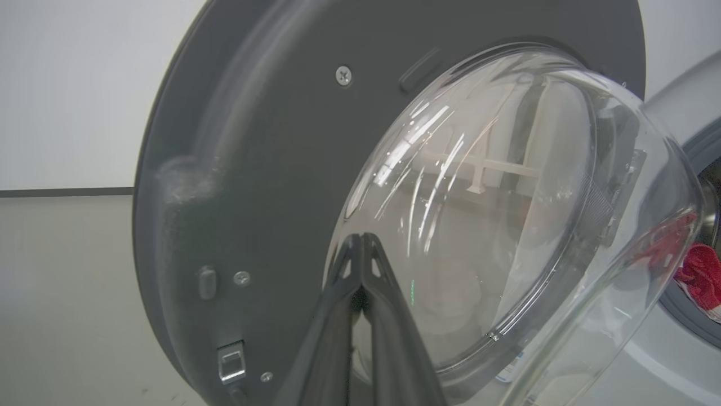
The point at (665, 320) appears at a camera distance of 14.0 inches.
